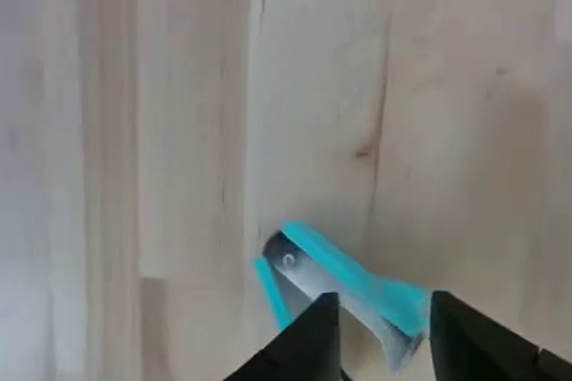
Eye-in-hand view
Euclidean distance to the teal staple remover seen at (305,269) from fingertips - 1.4 in
